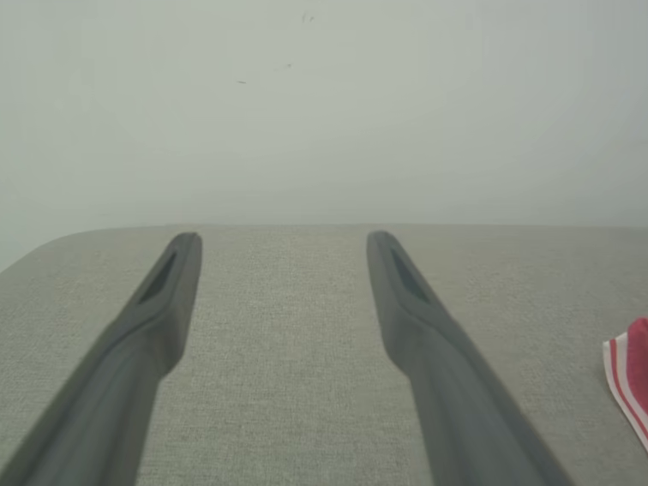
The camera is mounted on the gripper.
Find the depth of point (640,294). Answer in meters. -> 0.391 meters
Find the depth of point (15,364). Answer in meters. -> 0.313 meters
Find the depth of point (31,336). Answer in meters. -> 0.343 meters
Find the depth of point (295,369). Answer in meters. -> 0.305 meters
